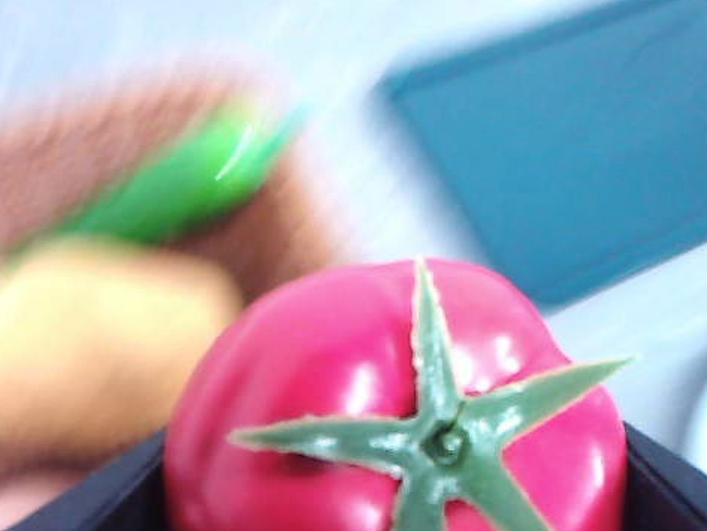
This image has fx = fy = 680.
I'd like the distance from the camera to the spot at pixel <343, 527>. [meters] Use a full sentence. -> Measured from the camera, the spot at pixel <343, 527> is 0.096 meters away.
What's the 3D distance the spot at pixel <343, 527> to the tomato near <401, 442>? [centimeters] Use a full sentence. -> A string stretched from the spot at pixel <343, 527> to the tomato near <401, 442> would measure 1.4 centimeters.
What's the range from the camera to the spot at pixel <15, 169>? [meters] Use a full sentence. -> The depth of the spot at pixel <15, 169> is 0.293 meters.
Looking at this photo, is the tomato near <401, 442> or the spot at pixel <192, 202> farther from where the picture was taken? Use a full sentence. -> Ranking the tomato near <401, 442> and the spot at pixel <192, 202> by depth, the farther comes out as the spot at pixel <192, 202>.
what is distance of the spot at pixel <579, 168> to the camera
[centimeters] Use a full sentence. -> The depth of the spot at pixel <579, 168> is 36.9 centimeters.
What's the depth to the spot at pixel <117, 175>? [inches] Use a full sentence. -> The depth of the spot at pixel <117, 175> is 12.1 inches.
